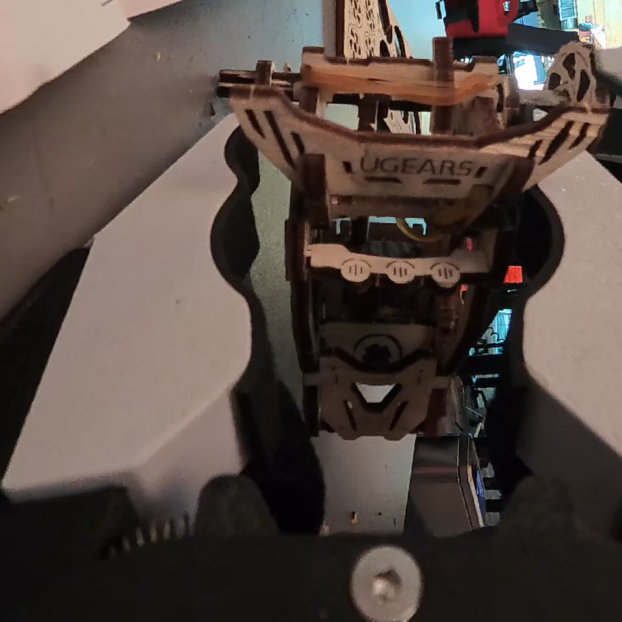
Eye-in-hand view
depth at the surface at (541, 302) = 80 mm.
more distant of the surface at (281, 21) / the surface at (450, 439) = The surface at (450, 439).
the surface at (425, 167) depth estimate = 99 mm.
lens-to-surface at (291, 240) distance = 120 mm.
line length the surface at (291, 240) to the surface at (450, 439) = 1683 mm.
